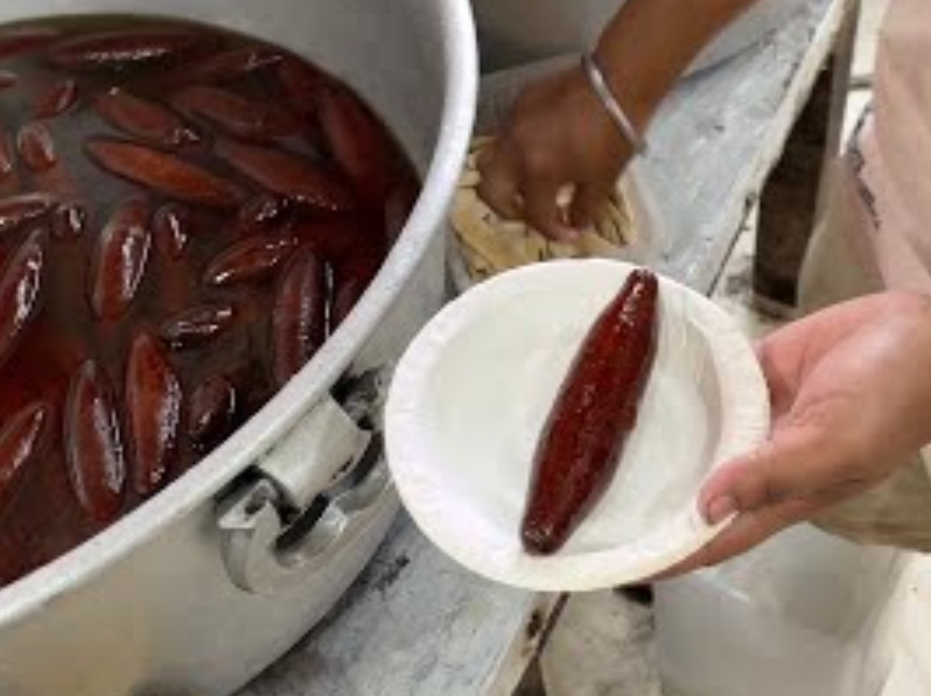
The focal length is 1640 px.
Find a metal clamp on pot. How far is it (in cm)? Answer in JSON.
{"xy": [309, 491], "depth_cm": 73.1}
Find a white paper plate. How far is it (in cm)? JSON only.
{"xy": [509, 407], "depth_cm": 84.6}
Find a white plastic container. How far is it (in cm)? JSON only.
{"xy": [782, 648], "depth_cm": 128.0}
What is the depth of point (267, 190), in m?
0.986
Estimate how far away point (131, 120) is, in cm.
103.3
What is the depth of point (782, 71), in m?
1.188
